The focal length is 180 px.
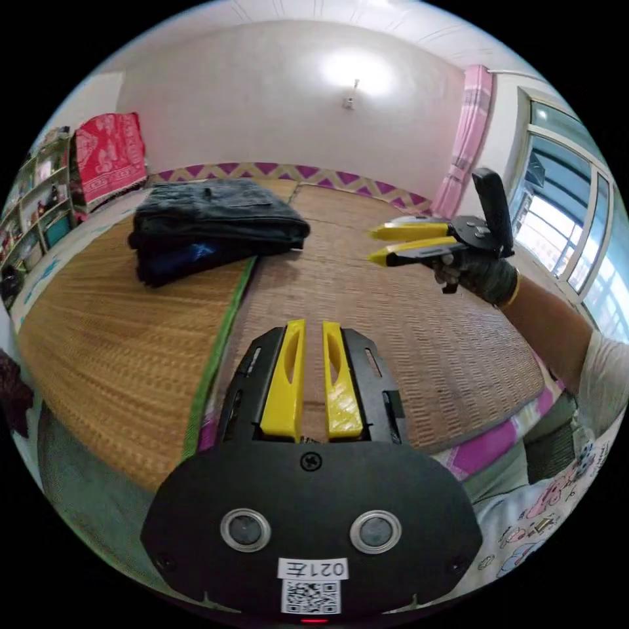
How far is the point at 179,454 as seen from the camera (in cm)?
13.3

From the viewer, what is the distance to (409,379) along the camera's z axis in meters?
0.270

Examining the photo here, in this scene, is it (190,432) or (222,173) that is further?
(222,173)

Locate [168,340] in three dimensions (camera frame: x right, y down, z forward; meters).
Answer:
(-0.225, 0.029, 0.221)

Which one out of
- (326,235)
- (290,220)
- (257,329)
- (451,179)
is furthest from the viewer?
(451,179)

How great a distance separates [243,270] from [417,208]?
2.135m

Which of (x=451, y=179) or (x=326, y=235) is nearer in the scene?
(x=326, y=235)

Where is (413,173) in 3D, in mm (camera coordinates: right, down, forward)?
(963, -1499, 1378)

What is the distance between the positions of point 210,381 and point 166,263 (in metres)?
0.243

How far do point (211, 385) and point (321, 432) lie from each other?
5.80 inches

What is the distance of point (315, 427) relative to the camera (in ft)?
0.654

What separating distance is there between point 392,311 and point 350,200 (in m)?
1.165

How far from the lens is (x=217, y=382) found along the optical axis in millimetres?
208

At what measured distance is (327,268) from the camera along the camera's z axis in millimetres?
436

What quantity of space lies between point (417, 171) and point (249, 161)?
5.463 ft

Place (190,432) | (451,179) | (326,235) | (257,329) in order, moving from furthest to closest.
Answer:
(451,179)
(326,235)
(257,329)
(190,432)

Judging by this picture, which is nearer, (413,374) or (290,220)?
(413,374)

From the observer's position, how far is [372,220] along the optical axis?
0.871 meters

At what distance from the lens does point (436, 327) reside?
1.218 feet

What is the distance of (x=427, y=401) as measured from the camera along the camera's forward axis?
24.6cm

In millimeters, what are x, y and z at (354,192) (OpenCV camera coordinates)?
(355, -1260, 1546)

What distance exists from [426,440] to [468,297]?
536mm

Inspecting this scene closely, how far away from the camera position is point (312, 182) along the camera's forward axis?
1508mm
